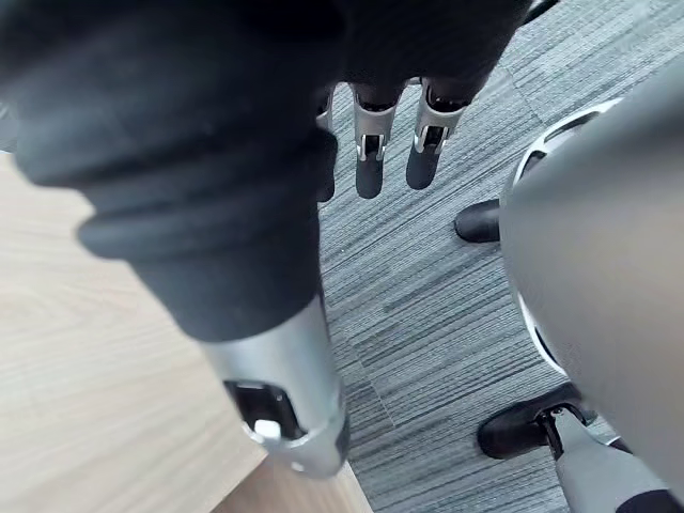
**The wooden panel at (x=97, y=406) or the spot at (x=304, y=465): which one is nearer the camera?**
spot at (x=304, y=465)

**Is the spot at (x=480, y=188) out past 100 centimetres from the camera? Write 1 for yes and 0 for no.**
0

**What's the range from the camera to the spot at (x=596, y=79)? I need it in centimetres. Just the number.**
51.2

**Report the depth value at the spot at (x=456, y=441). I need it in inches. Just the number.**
22.5

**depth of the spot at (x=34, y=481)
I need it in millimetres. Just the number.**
238

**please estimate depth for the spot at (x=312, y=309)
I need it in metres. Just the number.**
0.066

